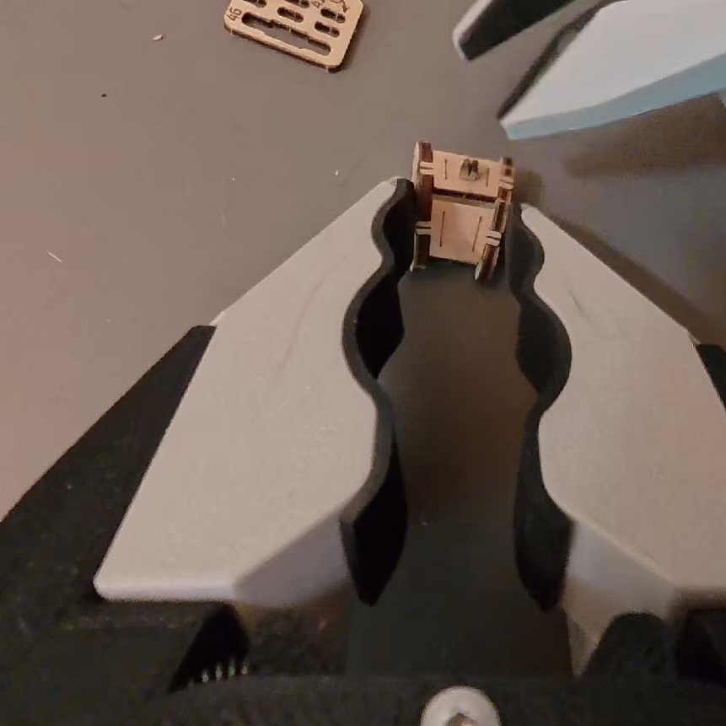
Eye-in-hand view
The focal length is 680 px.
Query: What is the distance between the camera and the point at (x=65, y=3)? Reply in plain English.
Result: Relative to the camera, the point at (x=65, y=3) sits at a depth of 6.0 inches.
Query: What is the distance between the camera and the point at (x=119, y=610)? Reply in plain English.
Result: Relative to the camera, the point at (x=119, y=610) sits at a depth of 2.8 inches.
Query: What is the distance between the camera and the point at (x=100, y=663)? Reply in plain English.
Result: Relative to the camera, the point at (x=100, y=663) sits at a depth of 2.6 inches.
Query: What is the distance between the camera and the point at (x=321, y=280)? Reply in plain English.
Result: Relative to the camera, the point at (x=321, y=280) sits at a depth of 4.2 inches.
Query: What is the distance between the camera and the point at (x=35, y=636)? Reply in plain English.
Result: Relative to the camera, the point at (x=35, y=636) sits at a depth of 2.7 inches.
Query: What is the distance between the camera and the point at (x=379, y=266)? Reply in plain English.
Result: Relative to the camera, the point at (x=379, y=266) sits at a depth of 4.2 inches.
